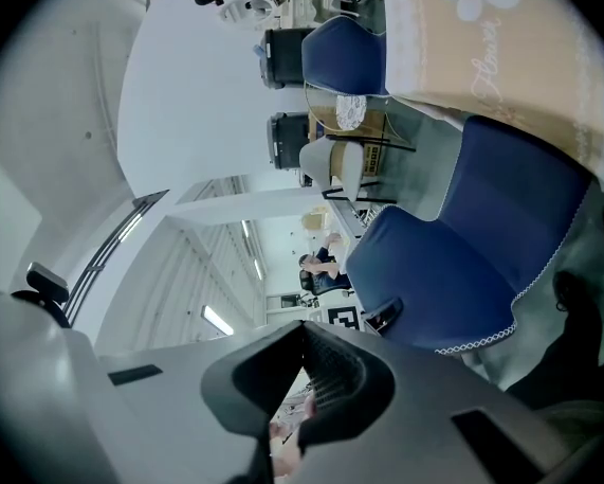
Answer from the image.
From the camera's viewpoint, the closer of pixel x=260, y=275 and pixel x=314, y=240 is pixel x=260, y=275.
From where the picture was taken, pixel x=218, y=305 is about 10.0 ft away.
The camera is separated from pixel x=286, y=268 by 18.8 ft.
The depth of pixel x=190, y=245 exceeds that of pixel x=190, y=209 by 2.7 ft.
